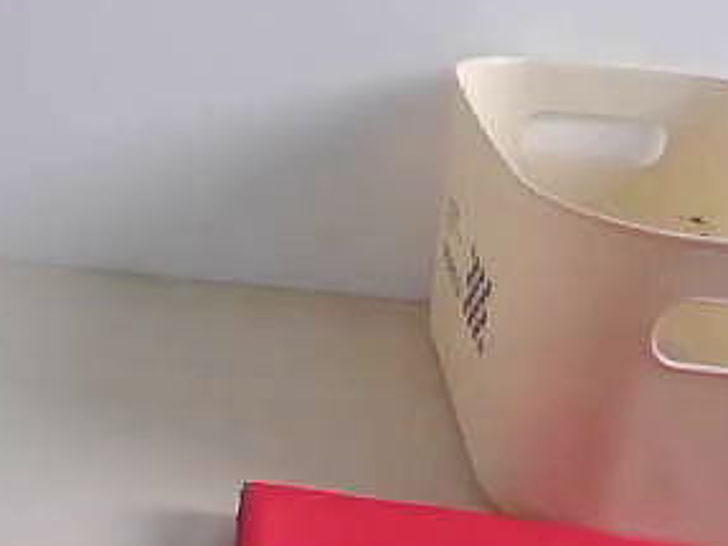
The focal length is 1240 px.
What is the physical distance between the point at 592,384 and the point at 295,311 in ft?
0.782

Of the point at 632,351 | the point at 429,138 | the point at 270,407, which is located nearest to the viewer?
the point at 632,351

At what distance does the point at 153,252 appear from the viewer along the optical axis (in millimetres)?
686

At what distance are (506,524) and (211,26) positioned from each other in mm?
299

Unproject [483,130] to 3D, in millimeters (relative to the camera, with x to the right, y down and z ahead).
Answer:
(51, -61, 549)

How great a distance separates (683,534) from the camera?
1.647ft

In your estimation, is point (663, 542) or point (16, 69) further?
point (16, 69)

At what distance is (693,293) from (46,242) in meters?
0.369

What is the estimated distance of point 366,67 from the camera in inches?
25.63

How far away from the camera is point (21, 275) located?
2.195ft

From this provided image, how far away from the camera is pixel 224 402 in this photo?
574mm

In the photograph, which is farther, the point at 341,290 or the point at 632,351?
the point at 341,290

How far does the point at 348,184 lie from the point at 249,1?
0.111m

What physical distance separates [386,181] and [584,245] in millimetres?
237

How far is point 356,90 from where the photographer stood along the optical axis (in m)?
0.656

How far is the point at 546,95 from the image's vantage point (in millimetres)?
657

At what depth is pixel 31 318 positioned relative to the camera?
2.048 feet

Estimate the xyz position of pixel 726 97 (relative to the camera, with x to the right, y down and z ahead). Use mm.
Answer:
(185, -89, 666)

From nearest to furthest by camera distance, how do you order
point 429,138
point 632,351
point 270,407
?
point 632,351 → point 270,407 → point 429,138

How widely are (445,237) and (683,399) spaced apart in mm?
191

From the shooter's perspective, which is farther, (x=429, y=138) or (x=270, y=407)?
(x=429, y=138)

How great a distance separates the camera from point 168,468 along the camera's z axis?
515mm

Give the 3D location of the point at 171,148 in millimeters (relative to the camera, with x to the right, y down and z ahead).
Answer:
(-103, -66, 660)
